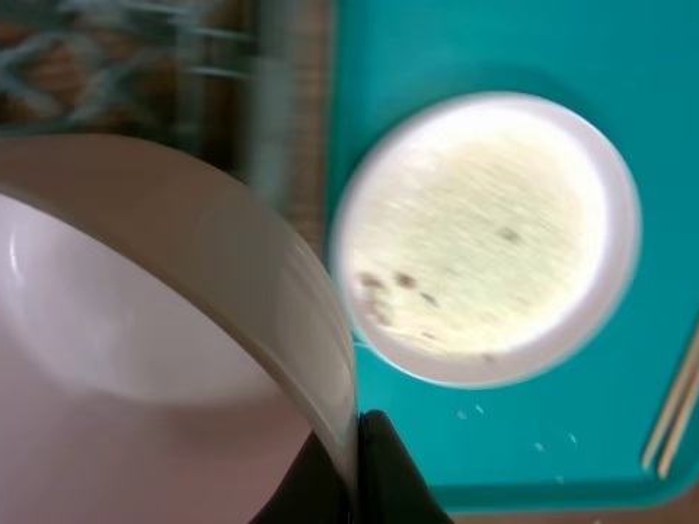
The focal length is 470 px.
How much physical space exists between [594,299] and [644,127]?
11.3 centimetres

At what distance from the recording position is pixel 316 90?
0.265m

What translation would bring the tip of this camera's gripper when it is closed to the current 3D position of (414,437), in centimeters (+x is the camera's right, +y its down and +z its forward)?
(4.9, 10.0, 26.4)

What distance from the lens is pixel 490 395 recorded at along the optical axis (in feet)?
1.147

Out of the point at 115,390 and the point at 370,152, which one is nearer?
the point at 115,390

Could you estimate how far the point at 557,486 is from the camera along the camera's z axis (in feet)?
1.263

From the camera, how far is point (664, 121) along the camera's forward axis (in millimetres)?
287

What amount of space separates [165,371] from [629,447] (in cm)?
38.5

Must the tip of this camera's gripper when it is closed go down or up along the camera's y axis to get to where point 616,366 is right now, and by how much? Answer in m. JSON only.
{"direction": "down", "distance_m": 0.044}

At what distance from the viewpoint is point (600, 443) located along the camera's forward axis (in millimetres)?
372

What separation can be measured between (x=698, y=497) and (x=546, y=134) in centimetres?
35.8

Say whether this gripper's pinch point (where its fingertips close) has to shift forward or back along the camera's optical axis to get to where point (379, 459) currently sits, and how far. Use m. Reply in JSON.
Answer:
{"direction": "back", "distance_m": 0.025}

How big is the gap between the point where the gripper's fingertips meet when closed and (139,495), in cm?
7.9

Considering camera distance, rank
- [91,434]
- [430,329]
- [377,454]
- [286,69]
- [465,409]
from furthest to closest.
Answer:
[465,409] → [430,329] → [286,69] → [91,434] → [377,454]

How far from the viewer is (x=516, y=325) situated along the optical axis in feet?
1.062

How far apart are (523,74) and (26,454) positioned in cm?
28.8

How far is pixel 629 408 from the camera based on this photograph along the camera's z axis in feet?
1.186

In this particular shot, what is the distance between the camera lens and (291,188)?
287 mm

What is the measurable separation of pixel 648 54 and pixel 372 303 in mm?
222

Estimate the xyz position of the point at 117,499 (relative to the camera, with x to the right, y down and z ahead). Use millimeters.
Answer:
(-65, 67, 133)

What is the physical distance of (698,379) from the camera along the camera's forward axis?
1.154 feet

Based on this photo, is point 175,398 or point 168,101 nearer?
point 175,398

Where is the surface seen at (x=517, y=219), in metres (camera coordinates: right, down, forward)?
(0.105, -0.027, 0.295)

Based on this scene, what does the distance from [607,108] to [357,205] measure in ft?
0.534

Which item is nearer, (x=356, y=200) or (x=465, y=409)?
(x=356, y=200)

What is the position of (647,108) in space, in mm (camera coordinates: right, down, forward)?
(182, -94, 284)

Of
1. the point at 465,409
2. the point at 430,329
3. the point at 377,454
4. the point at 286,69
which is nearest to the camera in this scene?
the point at 377,454
